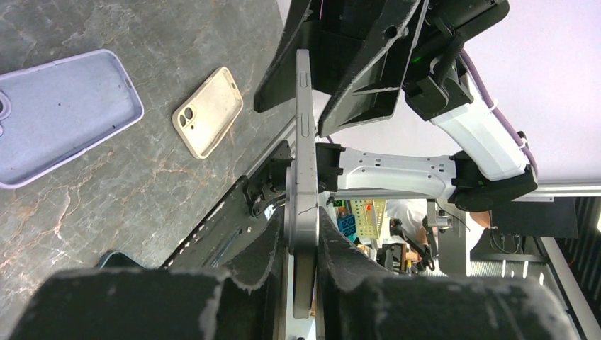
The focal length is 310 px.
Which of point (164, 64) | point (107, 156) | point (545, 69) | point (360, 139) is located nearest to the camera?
point (107, 156)

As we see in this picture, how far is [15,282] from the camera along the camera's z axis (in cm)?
23.5

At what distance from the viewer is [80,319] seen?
0.099ft

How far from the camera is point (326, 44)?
24.9cm

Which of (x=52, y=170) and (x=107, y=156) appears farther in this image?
(x=107, y=156)

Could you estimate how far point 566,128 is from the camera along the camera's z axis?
0.688 meters

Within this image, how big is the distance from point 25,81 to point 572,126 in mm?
936

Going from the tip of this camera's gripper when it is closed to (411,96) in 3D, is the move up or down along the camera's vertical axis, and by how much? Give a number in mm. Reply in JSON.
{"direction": "up", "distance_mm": 98}

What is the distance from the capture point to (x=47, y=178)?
0.258 metres

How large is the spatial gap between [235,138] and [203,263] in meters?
0.205

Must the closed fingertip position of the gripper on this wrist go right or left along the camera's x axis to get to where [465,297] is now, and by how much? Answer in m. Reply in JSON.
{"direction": "right", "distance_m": 0.019}

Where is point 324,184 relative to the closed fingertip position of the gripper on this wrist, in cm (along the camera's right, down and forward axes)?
(3.6, 0.5, 39.2)

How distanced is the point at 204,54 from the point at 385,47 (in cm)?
33.8

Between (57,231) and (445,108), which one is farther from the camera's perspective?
(445,108)

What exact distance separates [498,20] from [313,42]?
17.6 centimetres

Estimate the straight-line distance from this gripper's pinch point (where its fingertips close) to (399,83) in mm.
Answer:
137

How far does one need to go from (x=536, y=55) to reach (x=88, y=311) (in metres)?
0.820

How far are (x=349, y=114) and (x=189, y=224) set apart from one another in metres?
0.292

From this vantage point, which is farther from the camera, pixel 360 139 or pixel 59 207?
pixel 360 139

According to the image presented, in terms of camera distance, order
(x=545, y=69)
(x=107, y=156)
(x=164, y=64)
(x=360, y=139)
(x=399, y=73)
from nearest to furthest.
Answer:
1. (x=399, y=73)
2. (x=107, y=156)
3. (x=164, y=64)
4. (x=545, y=69)
5. (x=360, y=139)

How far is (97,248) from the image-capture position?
29.3 cm

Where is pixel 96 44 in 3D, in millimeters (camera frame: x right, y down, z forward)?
(-208, -126, 302)

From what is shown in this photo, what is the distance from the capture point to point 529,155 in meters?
0.454

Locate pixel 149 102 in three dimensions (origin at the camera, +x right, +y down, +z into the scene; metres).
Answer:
(-0.184, -0.081, 0.358)

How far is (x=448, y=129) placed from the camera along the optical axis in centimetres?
39.4

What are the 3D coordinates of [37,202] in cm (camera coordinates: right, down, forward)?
(-22.1, 2.6, 25.0)

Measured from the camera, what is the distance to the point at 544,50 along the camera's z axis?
620 millimetres
